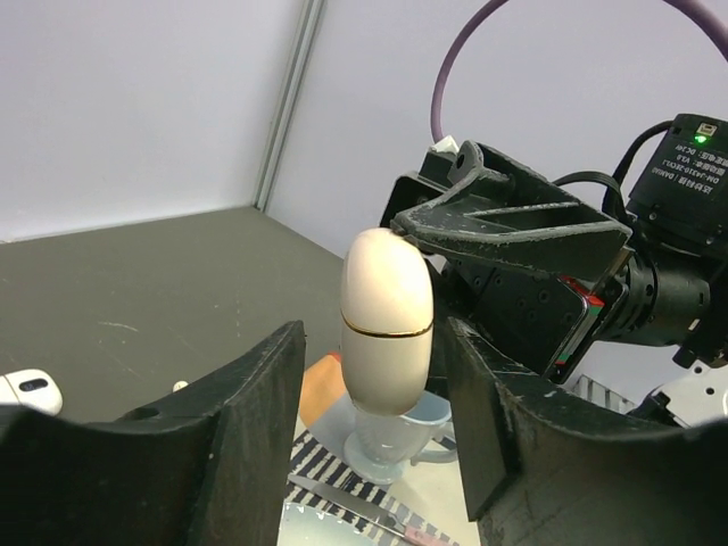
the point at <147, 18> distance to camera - 59 cm
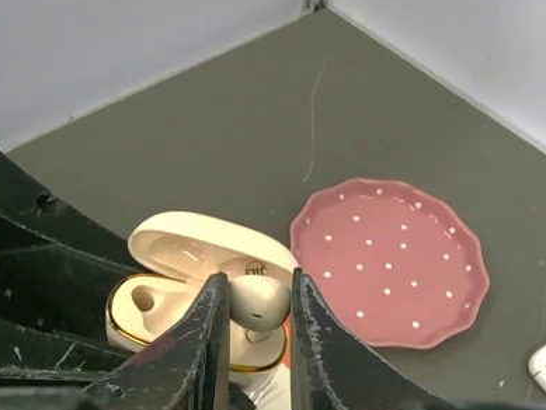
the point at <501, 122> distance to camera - 72 cm
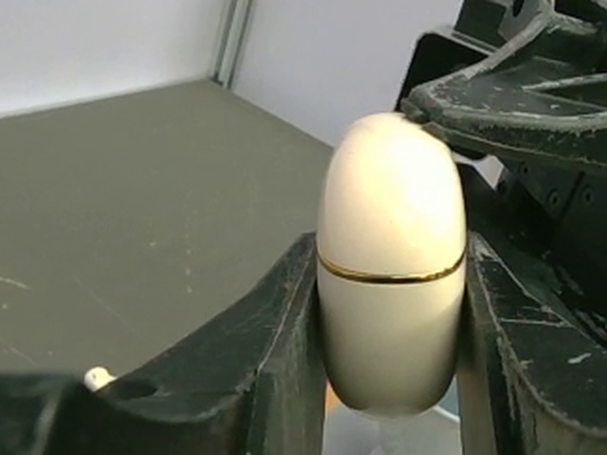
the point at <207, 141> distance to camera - 80 cm
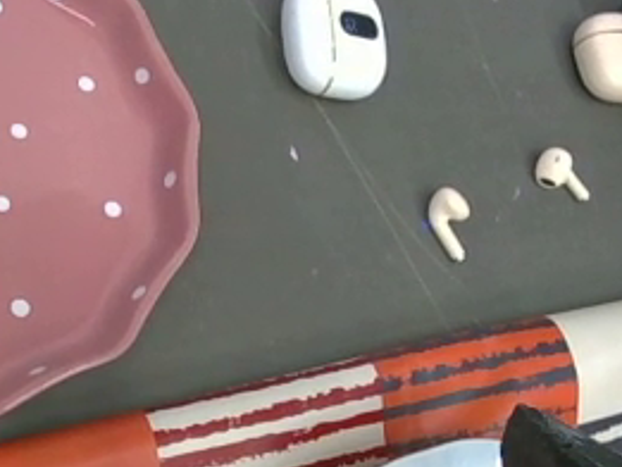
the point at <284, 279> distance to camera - 37 cm
